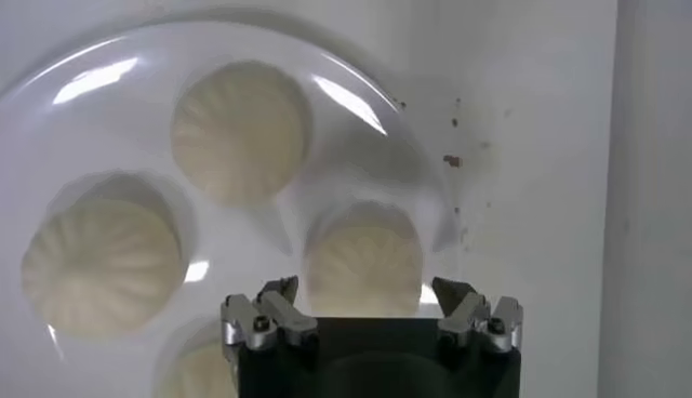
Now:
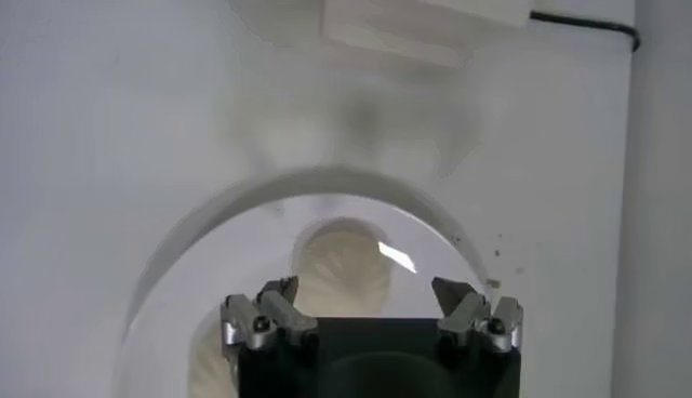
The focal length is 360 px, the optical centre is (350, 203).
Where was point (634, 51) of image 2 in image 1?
out of view
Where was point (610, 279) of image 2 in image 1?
[600, 160]
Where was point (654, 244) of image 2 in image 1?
[655, 111]
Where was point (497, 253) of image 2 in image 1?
[456, 123]
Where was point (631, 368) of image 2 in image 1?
[627, 265]
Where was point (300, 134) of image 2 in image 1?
out of view
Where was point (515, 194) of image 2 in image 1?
[475, 50]
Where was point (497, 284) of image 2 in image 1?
[457, 164]
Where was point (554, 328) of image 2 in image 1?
[531, 219]
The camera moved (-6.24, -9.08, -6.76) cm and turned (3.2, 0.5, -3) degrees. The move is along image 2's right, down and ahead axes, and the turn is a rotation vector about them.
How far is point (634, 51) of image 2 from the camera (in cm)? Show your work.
Match in image 1: out of view, so can't triangulate
Estimated depth: about 39.8 cm
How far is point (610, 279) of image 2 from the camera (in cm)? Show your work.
Match in image 1: (600, 160)
Lens distortion: small
With the camera's turn undone = (600, 160) rotated by (-3.2, -0.5, 3) degrees = (596, 193)
Disparity in y = 193 - 279 = -86 px
Pixels from centre = 193 - 203 = -10 px
Depth = (focal length * move down - pixels from centre * move ahead) / disparity = (360 * (-9.08) - (-10) * (-6.76)) / (-86) = (-3268.8 - 67.6) / (-86) = -3336.4 / (-86) = 38.8 cm
